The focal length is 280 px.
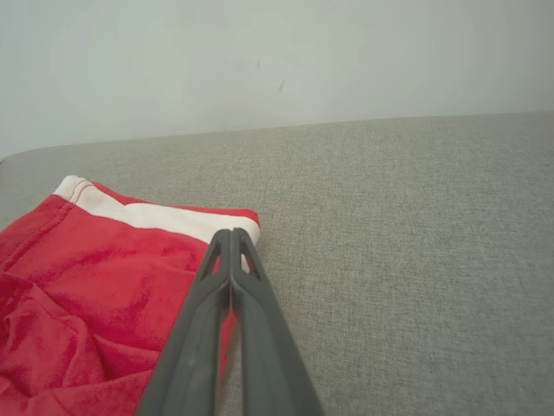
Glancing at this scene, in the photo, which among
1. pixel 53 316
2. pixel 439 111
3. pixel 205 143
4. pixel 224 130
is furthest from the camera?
pixel 224 130

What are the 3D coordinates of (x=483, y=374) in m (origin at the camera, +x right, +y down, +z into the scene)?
(0.090, 0.072, 0.125)

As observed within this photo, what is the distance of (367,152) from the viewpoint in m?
0.27

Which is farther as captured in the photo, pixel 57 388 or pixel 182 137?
pixel 182 137

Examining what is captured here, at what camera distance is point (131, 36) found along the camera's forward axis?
46.3cm

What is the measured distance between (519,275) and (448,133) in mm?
163

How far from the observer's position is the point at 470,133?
0.28 meters

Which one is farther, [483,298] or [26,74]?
[26,74]

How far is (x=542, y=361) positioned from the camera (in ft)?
0.41

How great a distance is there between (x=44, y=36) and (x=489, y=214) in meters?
0.72

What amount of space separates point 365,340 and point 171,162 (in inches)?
10.38

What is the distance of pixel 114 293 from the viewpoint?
13.6 centimetres

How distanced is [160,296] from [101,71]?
555mm

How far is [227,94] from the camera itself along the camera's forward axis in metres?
0.50

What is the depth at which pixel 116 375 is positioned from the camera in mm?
116

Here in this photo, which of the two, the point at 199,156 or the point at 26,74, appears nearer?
the point at 199,156

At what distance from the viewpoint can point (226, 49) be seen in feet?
1.49

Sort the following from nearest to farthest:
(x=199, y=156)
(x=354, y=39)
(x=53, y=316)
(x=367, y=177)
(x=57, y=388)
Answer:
(x=57, y=388)
(x=53, y=316)
(x=367, y=177)
(x=199, y=156)
(x=354, y=39)

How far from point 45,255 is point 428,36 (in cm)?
48.7

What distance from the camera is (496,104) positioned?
434mm

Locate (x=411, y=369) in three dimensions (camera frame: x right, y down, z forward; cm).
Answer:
(6.1, 7.3, 13.0)

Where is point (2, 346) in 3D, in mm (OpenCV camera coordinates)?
(-140, 70, 120)

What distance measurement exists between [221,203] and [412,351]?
6.52 inches
